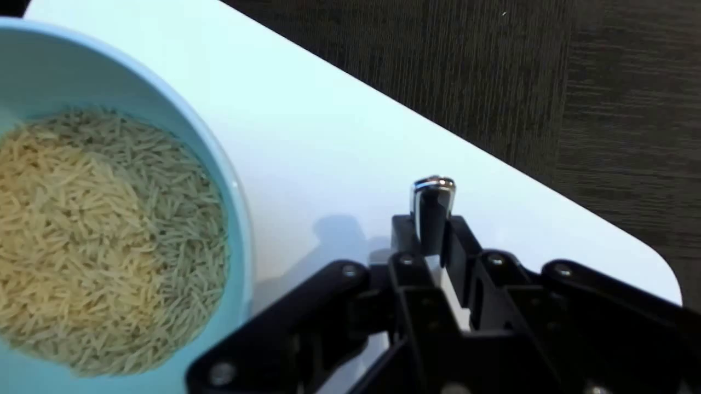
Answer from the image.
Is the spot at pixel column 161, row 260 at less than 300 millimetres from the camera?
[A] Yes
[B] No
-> A
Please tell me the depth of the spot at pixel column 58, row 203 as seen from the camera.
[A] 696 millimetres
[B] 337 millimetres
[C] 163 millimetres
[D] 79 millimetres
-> C
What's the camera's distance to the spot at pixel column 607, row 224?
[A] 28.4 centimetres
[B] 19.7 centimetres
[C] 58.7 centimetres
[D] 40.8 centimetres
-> B
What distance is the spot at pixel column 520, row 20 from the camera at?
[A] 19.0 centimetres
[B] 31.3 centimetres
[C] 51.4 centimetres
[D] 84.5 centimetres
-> D
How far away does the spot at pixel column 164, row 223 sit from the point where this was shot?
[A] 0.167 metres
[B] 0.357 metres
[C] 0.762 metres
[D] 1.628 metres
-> A
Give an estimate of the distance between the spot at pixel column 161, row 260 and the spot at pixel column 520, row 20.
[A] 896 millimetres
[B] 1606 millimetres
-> A
